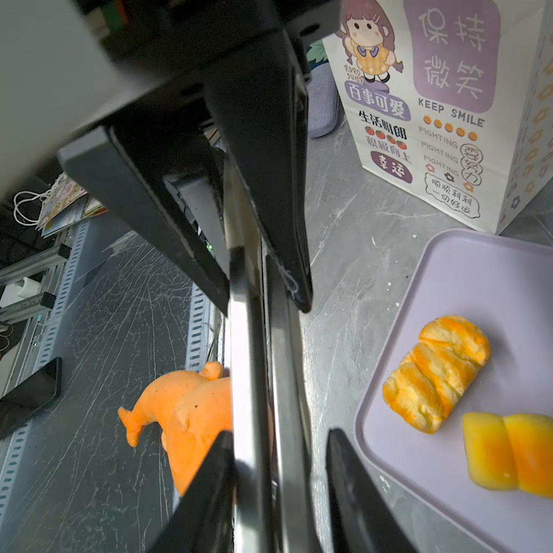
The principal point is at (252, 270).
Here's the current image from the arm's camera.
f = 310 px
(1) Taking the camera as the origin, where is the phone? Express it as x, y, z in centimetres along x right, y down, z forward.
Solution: (-45.2, 22.2, 57.9)
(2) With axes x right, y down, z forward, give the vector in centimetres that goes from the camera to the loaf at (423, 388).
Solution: (13.5, 10.6, 28.7)
